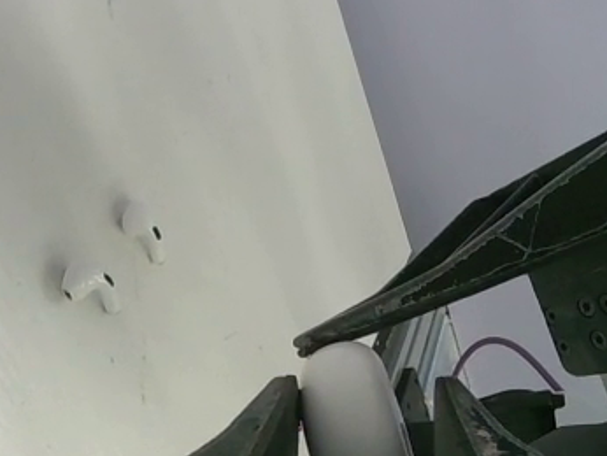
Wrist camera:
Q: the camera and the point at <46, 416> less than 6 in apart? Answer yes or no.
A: No.
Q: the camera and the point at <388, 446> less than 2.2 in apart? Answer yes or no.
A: No.
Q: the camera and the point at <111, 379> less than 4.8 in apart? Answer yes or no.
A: No.
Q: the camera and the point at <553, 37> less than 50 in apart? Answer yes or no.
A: Yes.
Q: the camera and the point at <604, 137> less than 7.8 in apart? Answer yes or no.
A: Yes.
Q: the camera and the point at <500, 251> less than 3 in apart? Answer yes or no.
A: No.
